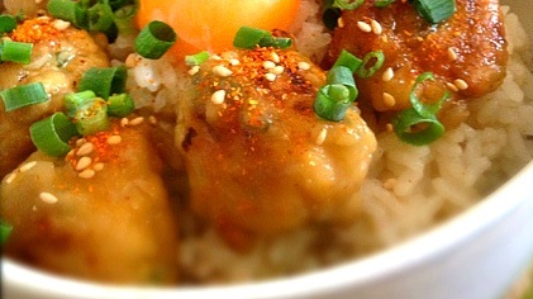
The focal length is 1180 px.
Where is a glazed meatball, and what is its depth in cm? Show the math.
Position in the image: (267, 145)
Opposite edges: (194, 74), (343, 221)
Span in pixels = sqrt((343 - 194)**2 + (221 - 74)**2) = 209 px
Physical span ~ 4.3 cm
Distance = focal length * physical span / span in pixels = 1180 * 4.3 / 209 = 24.3 cm
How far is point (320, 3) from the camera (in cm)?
29.4
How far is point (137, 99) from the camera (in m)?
0.270
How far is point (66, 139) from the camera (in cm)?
25.8
